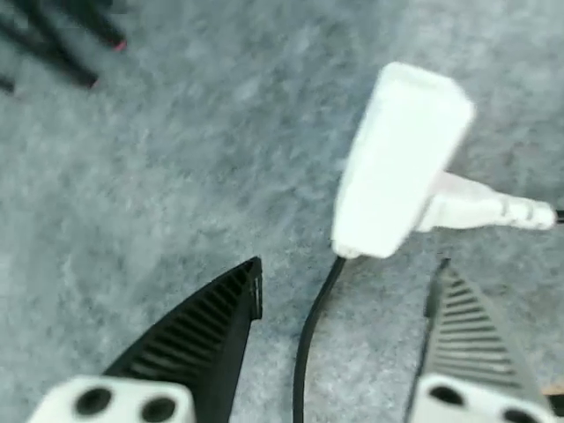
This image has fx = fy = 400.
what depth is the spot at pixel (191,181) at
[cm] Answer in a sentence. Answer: The distance from the camera to the spot at pixel (191,181) is 13.7 cm.
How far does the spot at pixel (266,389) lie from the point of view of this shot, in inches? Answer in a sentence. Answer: The camera sees the spot at pixel (266,389) at a depth of 6.7 in.
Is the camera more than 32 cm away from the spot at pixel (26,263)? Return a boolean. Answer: false
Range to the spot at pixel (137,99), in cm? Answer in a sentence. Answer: Looking through the camera, the spot at pixel (137,99) is about 12.8 cm away.
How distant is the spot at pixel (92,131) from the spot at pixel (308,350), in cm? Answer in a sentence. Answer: The 3D distance between the spot at pixel (308,350) and the spot at pixel (92,131) comes to 11.4 cm.
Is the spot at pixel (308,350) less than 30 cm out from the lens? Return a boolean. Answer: true
